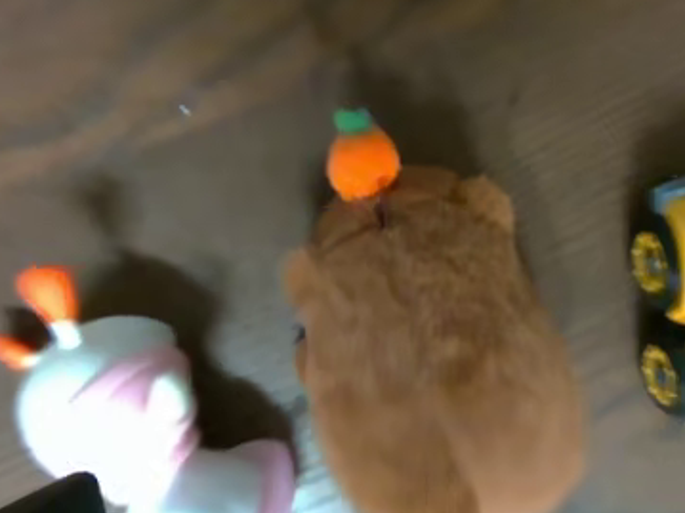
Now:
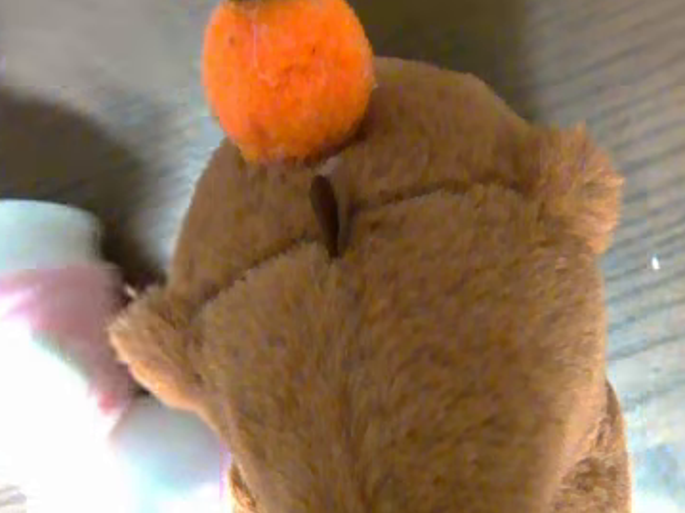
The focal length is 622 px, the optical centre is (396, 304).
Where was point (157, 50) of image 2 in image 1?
[227, 230]
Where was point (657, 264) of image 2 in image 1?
hidden
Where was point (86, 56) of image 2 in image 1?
[186, 234]
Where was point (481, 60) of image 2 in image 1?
hidden
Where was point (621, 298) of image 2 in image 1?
hidden
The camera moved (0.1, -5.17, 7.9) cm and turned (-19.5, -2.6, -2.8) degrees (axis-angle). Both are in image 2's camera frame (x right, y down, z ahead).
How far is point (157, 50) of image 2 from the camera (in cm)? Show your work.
Same point in image 1: (227, 230)
Lens distortion: small
Corrected for the turn = (227, 230) rotated by (19.5, 2.6, 2.8) degrees = (250, -10)
Shift in x = 250 - 157 = 93 px
Pixels from centre = 250 - 396 = -146 px
Depth = (focal length * move right - pixels from centre * move ahead) / shift = (622 * 0.1 - (-146) * 7.9) / 93 = (62.2 - (-1153.4)) / 93 = 1215.6 / 93 = 13.1 cm
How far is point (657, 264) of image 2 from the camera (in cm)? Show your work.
Same point in image 1: hidden, so can't triangulate
Estimated depth ~ 15.1 cm
